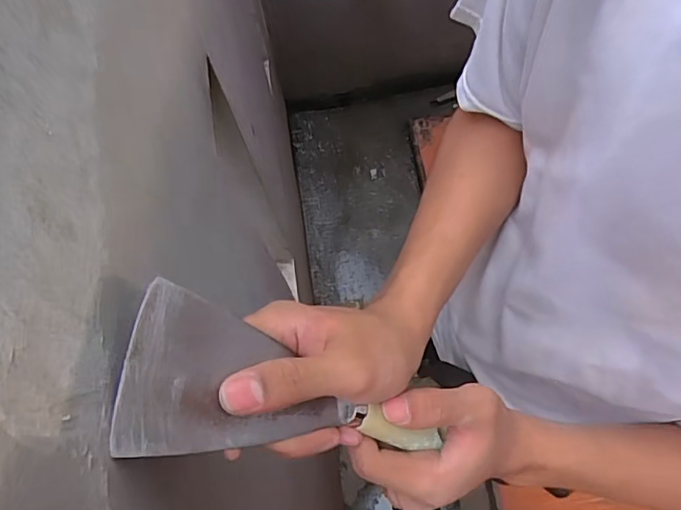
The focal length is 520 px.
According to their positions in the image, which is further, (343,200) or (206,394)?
(343,200)

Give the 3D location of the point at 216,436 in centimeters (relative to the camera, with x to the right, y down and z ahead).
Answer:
(-5.3, 7.8, 22.1)

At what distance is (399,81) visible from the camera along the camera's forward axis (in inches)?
70.40

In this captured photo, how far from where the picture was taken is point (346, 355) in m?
0.248

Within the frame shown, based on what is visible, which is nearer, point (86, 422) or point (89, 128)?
point (86, 422)

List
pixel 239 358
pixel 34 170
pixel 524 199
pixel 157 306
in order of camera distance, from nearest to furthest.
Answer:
pixel 34 170 → pixel 157 306 → pixel 239 358 → pixel 524 199

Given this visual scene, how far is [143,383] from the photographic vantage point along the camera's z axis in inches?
8.13

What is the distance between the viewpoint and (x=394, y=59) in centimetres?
170.6

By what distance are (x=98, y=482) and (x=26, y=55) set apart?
0.150m

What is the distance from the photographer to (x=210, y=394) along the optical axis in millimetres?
224

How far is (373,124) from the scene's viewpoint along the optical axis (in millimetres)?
1803

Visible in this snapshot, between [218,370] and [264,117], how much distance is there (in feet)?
3.739

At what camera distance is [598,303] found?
327 mm

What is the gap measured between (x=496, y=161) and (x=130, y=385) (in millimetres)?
287

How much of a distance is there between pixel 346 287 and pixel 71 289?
1431 mm

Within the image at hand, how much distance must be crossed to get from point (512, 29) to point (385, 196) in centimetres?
141.1

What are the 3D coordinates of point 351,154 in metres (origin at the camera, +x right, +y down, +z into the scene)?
(0.039, -0.346, 1.788)

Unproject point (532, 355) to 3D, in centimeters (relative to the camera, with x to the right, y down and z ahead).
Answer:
(15.4, 8.1, 41.8)

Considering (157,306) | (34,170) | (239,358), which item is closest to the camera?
(34,170)

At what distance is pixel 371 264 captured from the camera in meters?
1.636

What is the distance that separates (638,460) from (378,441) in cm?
18.8

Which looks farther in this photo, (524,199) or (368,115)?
(368,115)

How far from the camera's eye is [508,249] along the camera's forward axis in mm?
413
